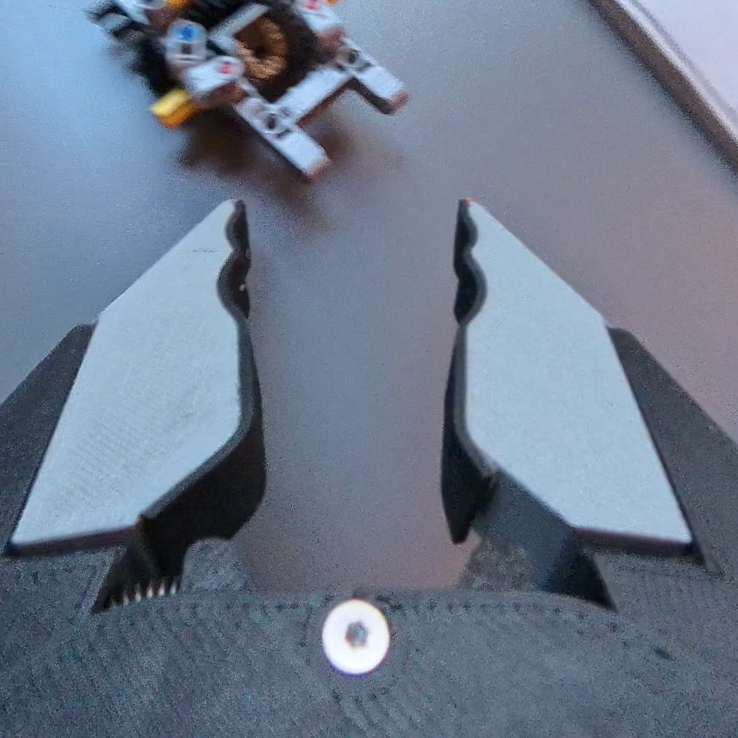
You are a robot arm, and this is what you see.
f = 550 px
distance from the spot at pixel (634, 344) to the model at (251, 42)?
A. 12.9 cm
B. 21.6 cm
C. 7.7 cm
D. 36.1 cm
A.
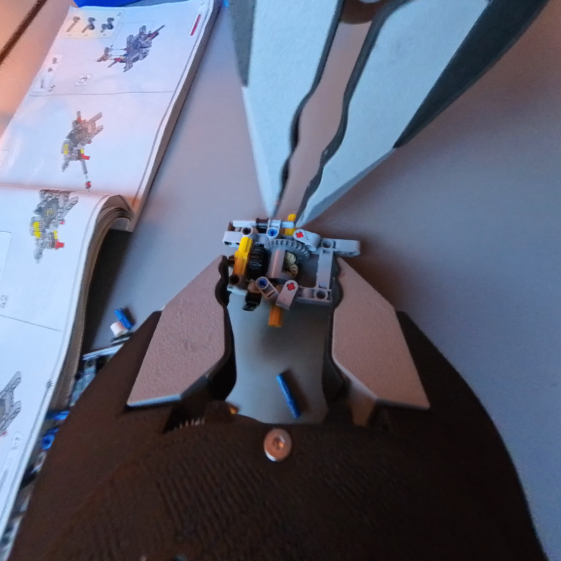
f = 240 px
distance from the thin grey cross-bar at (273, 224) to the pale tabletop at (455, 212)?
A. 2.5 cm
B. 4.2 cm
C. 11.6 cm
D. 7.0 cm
C.
